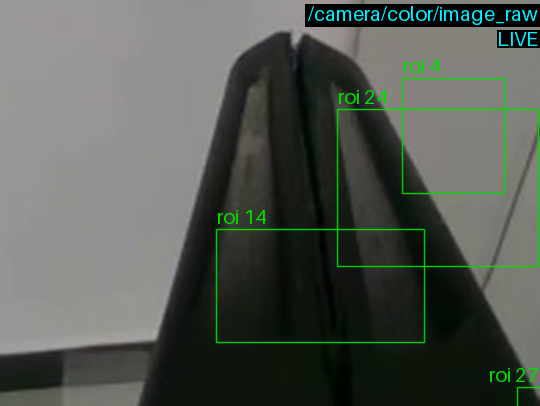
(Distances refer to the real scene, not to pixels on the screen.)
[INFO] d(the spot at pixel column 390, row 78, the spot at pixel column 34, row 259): 42.7 centimeters
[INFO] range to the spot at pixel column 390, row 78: 66.2 centimeters
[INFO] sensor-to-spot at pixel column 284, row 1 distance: 71.9 centimeters
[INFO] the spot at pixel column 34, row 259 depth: 89.6 centimeters
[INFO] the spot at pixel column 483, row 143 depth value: 50.6 centimeters
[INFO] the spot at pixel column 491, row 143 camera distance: 49.3 centimeters
